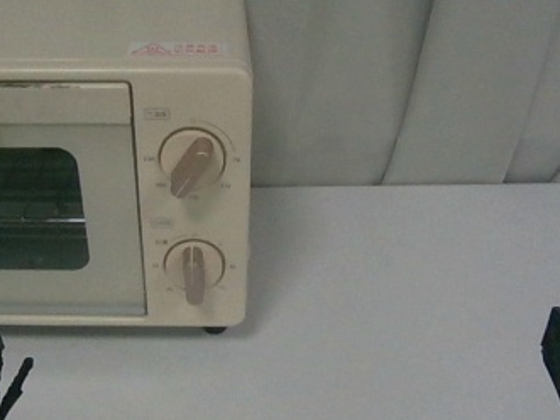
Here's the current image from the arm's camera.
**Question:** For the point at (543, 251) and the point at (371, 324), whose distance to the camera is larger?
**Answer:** The point at (543, 251).

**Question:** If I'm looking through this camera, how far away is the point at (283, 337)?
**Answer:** Approx. 47.4 cm.

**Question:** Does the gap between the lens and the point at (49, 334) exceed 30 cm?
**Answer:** Yes.

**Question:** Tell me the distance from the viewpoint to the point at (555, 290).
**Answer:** Approx. 54.5 cm.

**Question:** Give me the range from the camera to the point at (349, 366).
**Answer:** Approx. 45.8 cm.

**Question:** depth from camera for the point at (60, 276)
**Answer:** Approx. 39.1 cm.

